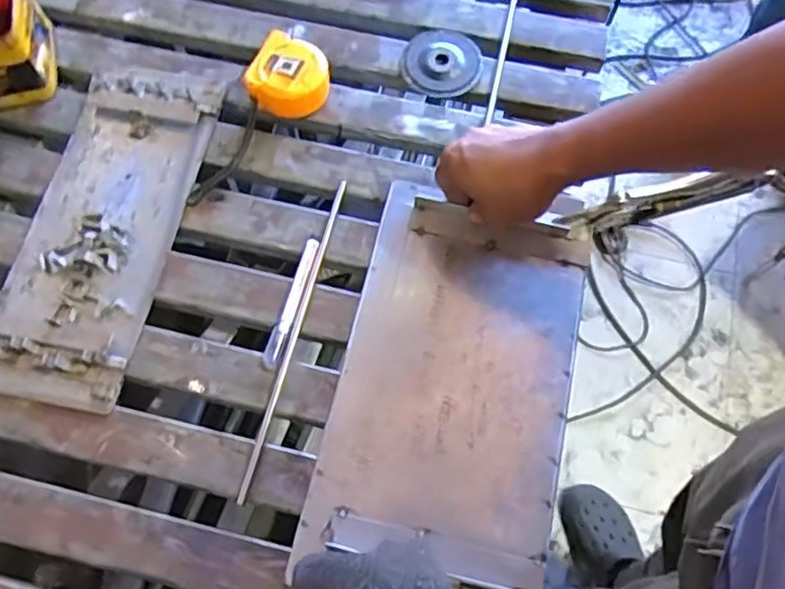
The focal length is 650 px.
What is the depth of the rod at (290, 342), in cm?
59.8
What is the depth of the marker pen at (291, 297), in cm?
60.3
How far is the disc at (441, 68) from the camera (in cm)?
71.4
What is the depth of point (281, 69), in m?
0.662
